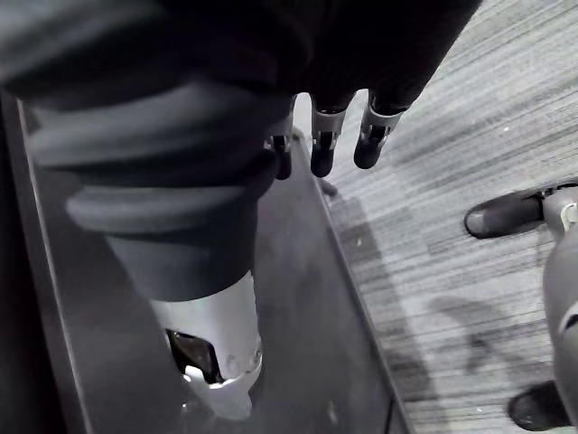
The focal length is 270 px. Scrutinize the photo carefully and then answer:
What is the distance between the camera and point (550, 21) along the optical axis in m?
0.484

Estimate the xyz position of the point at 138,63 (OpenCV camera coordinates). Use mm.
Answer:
(-20, -23, 39)

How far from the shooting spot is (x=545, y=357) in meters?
0.494

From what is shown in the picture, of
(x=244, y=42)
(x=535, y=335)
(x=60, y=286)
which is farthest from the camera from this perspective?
(x=535, y=335)

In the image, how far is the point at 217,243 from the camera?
0.060 meters

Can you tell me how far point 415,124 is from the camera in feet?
1.952

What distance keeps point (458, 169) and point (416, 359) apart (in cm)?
41.6

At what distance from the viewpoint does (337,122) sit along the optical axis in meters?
0.128

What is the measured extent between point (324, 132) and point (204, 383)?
0.379ft

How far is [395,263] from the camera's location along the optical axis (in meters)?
0.620

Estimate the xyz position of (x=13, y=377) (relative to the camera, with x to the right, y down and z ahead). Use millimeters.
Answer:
(-83, 47, 83)

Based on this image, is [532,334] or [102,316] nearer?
[102,316]

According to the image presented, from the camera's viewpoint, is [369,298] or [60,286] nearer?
[60,286]

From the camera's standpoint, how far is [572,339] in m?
0.176

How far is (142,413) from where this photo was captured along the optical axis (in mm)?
110

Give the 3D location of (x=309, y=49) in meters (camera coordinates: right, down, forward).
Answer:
(0.005, -0.031, 0.048)

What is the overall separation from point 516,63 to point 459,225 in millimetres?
322

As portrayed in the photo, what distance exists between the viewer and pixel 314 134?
140 mm

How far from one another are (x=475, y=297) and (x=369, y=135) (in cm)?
57.2

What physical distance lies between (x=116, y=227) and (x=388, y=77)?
7.1 centimetres

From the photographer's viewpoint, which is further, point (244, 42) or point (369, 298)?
point (369, 298)

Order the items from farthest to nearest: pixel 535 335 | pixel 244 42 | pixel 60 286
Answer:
pixel 535 335, pixel 60 286, pixel 244 42

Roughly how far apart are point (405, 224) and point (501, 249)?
0.584 ft
